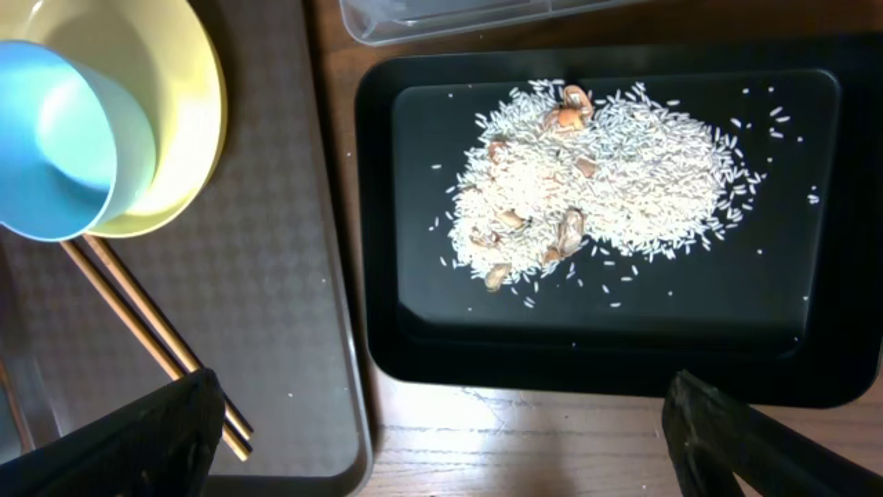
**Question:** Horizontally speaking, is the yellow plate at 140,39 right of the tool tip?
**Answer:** No.

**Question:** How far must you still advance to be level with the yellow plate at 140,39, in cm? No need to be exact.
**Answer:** 25 cm.

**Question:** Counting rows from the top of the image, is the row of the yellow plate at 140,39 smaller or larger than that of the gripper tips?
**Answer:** Smaller.

